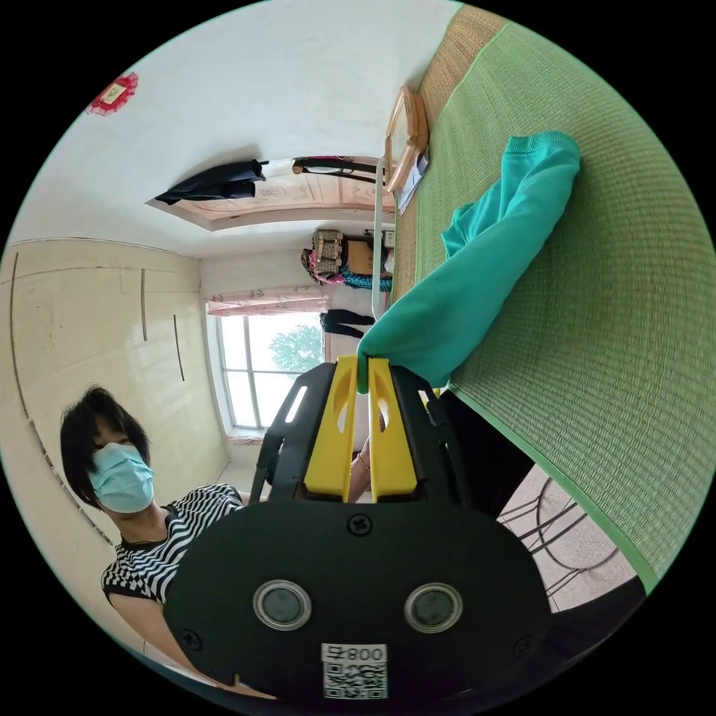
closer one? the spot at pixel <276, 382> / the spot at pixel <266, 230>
the spot at pixel <266, 230>
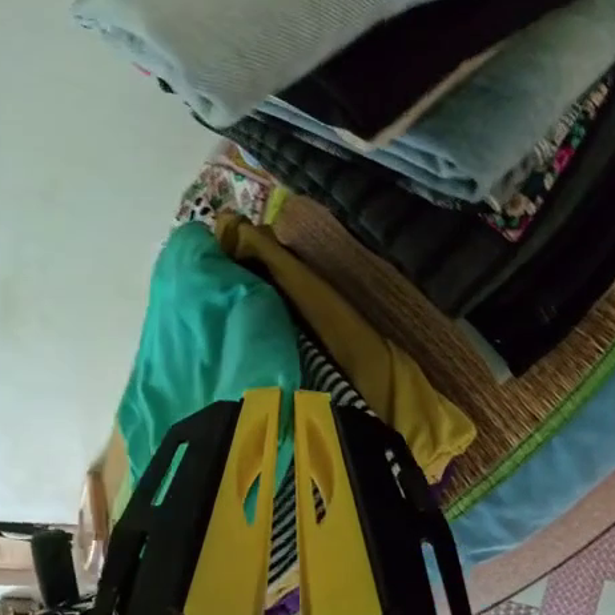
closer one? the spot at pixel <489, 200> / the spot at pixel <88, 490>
the spot at pixel <489, 200>
